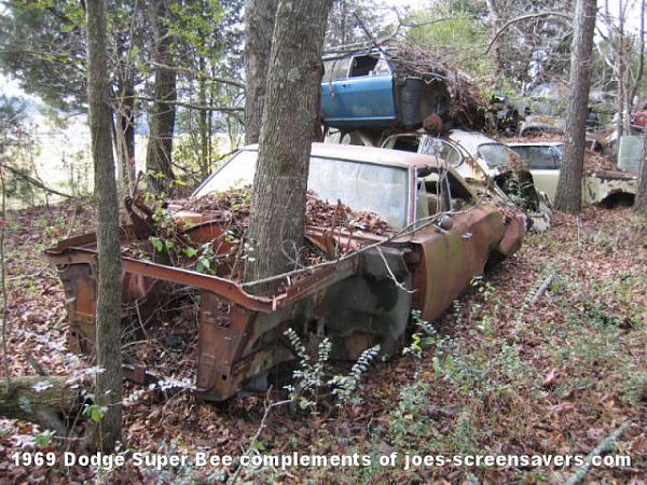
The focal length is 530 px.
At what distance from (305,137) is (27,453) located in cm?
247

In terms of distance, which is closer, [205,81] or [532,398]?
[532,398]

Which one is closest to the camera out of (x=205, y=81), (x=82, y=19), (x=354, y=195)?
(x=354, y=195)

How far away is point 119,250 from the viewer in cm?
279

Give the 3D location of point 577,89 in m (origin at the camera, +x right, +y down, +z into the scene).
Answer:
(5.08, -3.05, 10.64)

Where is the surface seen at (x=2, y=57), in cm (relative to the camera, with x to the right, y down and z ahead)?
(-642, -370, 1066)

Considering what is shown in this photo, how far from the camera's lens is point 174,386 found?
330cm

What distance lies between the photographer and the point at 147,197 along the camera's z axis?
15.1 feet

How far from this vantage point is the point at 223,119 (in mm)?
11766

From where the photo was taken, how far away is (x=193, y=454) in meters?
3.22

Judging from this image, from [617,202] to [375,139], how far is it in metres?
5.68

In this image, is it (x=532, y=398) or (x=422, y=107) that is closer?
(x=532, y=398)

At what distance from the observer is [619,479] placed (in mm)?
2896

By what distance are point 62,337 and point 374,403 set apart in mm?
2756

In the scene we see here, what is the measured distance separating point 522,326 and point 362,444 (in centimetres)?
227

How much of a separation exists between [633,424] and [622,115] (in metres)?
15.1

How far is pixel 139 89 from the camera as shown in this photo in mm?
10367

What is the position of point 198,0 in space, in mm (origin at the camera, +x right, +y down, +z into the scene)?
(-2546, -4949, 10883)

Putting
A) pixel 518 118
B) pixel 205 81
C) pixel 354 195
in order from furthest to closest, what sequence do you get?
pixel 518 118 > pixel 205 81 > pixel 354 195

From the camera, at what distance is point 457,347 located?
3.92m

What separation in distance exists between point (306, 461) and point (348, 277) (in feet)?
4.46

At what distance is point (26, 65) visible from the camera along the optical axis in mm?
11031

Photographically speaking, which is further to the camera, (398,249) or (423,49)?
(423,49)
